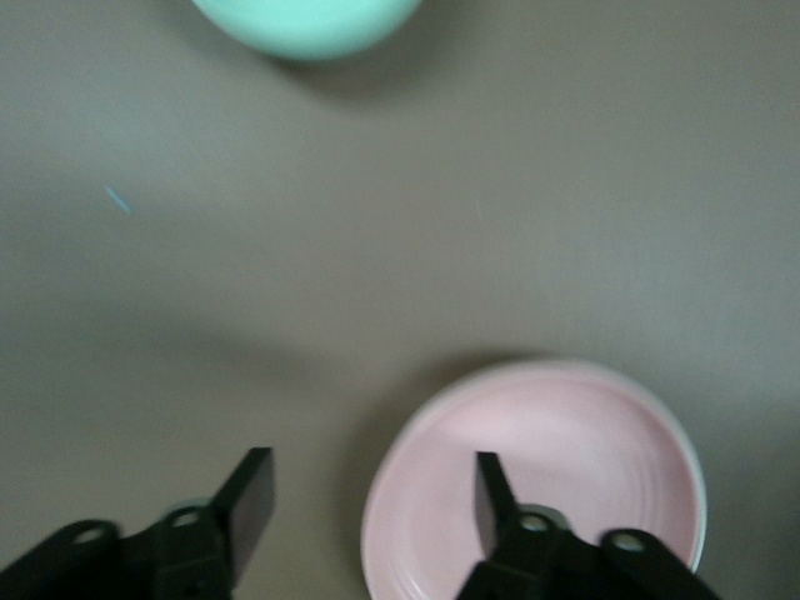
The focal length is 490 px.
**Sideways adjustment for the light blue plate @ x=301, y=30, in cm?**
4.2 left

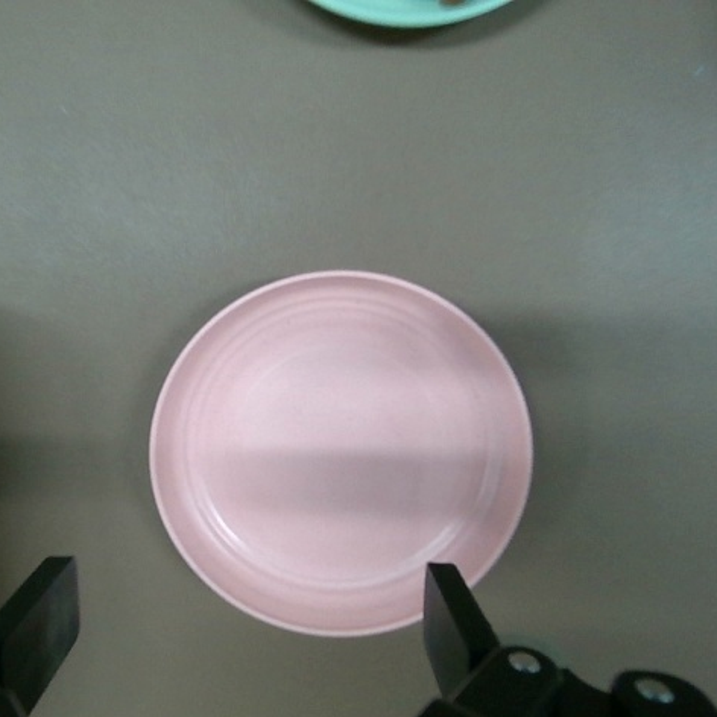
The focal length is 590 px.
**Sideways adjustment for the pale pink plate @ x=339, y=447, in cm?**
3.8 right

